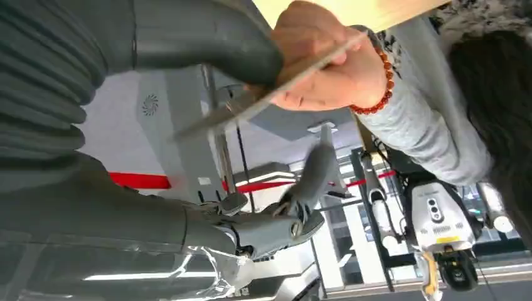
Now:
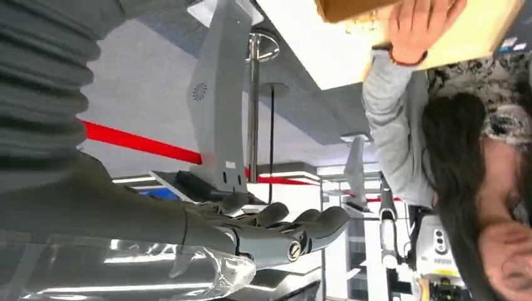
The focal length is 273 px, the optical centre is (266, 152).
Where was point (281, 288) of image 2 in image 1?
[283, 292]
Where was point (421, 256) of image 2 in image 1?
[420, 229]
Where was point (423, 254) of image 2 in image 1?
[422, 227]
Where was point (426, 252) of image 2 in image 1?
[424, 224]
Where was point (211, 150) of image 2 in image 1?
[179, 170]
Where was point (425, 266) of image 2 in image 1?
[426, 238]
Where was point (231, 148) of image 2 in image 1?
[201, 163]
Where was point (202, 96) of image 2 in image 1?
[154, 109]
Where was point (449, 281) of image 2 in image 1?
[452, 247]
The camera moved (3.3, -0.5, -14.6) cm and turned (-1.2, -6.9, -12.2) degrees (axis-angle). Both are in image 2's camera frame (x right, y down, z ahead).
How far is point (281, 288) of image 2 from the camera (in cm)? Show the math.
Same point in image 1: (283, 292)
Lens distortion: small
Corrected for the turn = (283, 292) rotated by (1.2, 6.9, 12.2) degrees = (286, 290)
Parallax in x = 286 - 281 = 5 px, too small to triangulate
Depth ≈ 497.6 cm
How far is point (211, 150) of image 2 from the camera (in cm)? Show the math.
Same point in image 1: (179, 170)
Lens distortion: small
Corrected for the turn = (179, 170) rotated by (1.2, 6.9, 12.2) degrees = (213, 149)
Parallax in x = 213 - 211 = 2 px, too small to triangulate
Depth ≈ 116.5 cm
